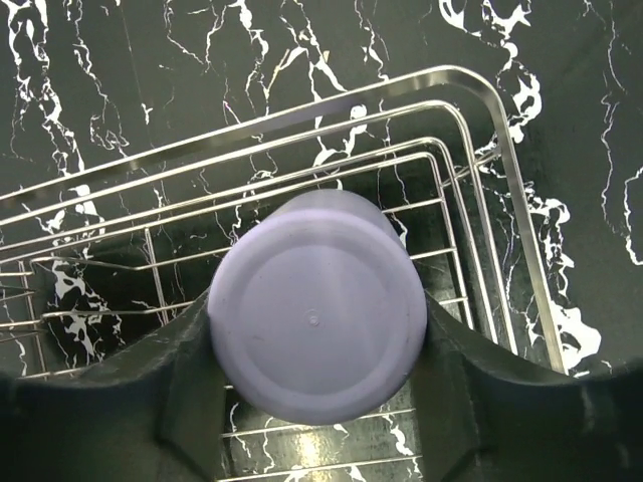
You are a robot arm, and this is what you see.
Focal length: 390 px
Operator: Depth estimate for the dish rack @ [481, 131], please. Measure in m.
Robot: 0.249
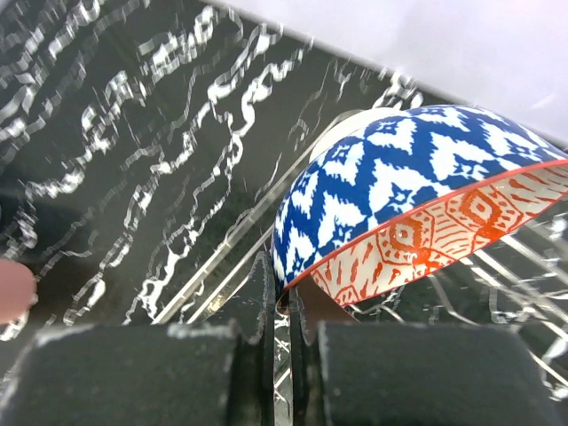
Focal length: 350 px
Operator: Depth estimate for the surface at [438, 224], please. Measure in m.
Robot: 0.177
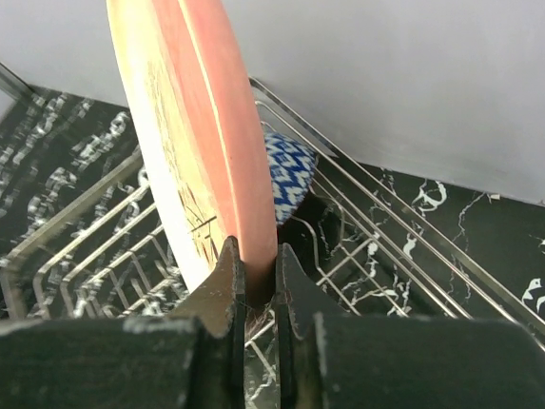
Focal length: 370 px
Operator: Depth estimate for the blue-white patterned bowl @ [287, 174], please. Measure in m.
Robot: 0.316
